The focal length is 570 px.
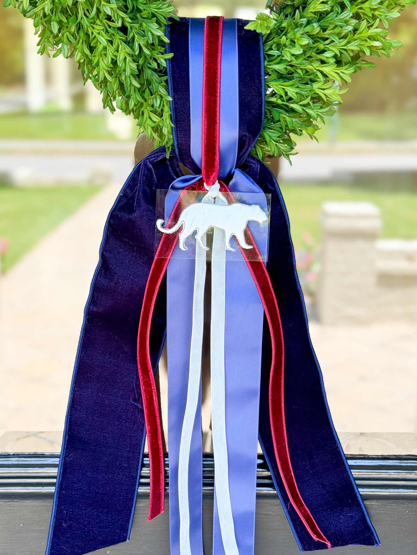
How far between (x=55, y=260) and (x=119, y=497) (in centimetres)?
337

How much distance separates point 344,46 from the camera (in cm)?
63

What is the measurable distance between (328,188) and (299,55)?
5.15m

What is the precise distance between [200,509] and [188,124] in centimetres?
53

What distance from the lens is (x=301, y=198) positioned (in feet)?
17.1

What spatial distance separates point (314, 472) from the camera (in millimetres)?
796

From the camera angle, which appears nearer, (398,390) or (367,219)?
(398,390)

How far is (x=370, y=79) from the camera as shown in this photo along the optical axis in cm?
512

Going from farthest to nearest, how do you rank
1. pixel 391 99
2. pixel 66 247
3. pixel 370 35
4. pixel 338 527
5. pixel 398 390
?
pixel 391 99 > pixel 66 247 > pixel 398 390 > pixel 338 527 > pixel 370 35

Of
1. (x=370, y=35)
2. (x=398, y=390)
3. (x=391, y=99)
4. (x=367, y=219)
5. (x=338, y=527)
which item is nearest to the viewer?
(x=370, y=35)

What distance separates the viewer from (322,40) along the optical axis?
0.64 metres

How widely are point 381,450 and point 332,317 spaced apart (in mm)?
2142

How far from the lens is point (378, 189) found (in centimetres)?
564

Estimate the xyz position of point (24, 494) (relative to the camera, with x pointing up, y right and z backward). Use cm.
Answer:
(-33, -28, -86)

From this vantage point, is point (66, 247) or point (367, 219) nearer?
point (367, 219)

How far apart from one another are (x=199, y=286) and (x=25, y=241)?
3.98 m

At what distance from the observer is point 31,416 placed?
6.68ft

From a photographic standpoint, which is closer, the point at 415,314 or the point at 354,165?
the point at 415,314

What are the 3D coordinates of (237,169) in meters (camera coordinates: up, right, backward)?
(0.13, 0.03, -0.69)

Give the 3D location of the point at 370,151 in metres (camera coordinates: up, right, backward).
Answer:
(1.36, 1.73, -6.06)

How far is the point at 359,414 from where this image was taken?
6.64 ft

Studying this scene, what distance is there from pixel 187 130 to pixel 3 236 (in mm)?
4077

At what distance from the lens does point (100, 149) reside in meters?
5.77
